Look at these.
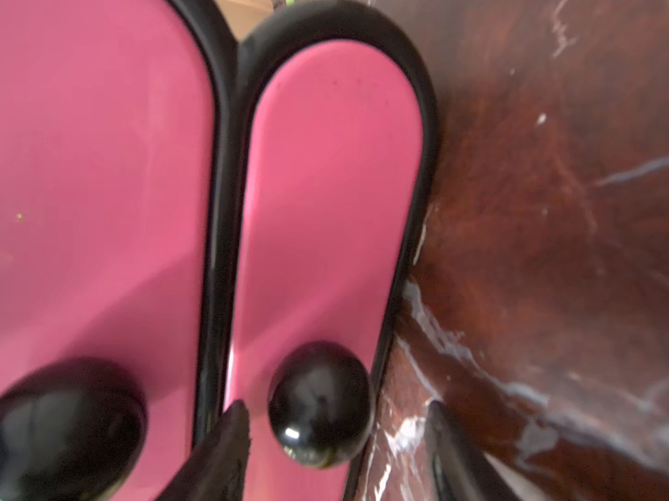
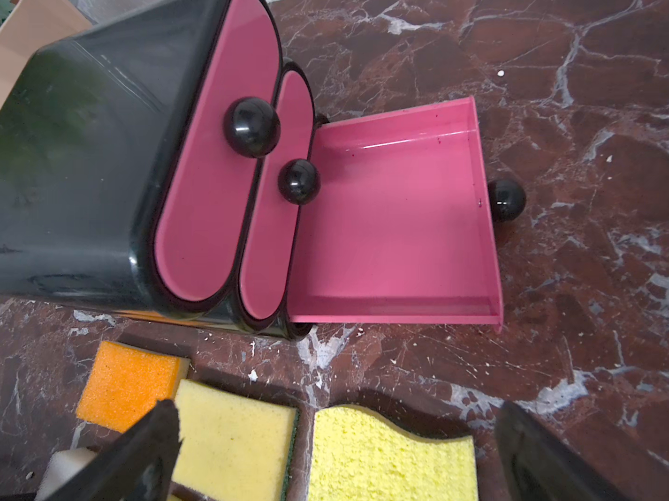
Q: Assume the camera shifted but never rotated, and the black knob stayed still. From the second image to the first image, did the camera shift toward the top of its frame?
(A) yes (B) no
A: (A) yes
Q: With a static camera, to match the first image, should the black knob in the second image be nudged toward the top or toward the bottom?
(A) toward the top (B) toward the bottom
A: (B) toward the bottom
